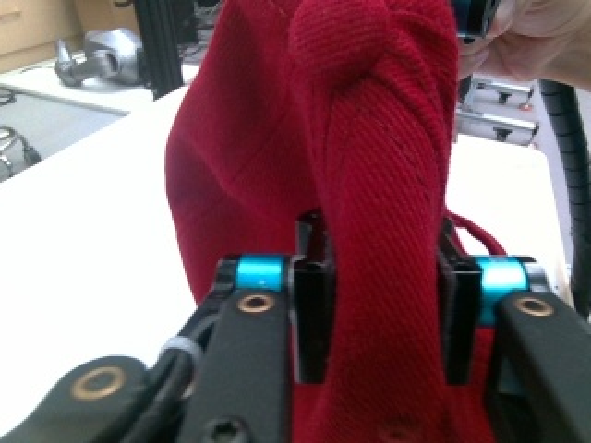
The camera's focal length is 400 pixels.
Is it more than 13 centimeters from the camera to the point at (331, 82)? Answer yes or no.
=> No
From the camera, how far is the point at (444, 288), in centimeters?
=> 7.8 centimeters
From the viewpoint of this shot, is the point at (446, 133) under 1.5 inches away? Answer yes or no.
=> No
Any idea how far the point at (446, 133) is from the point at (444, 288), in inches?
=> 1.2 inches
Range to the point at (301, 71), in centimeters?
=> 7.5 centimeters
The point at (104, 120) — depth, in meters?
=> 1.905 meters
